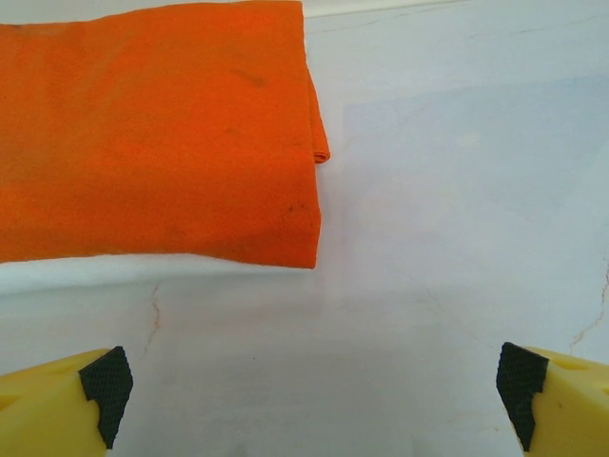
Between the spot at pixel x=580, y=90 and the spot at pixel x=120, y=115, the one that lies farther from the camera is the spot at pixel x=580, y=90.
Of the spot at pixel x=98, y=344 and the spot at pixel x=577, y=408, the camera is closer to the spot at pixel x=577, y=408.
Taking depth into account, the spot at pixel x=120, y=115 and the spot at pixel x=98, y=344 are 0.12 m apart.
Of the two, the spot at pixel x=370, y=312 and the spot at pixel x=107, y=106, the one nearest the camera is the spot at pixel x=370, y=312.
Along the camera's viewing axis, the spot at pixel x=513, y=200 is 0.20 m out.
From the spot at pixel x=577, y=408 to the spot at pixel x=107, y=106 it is 0.23 m.
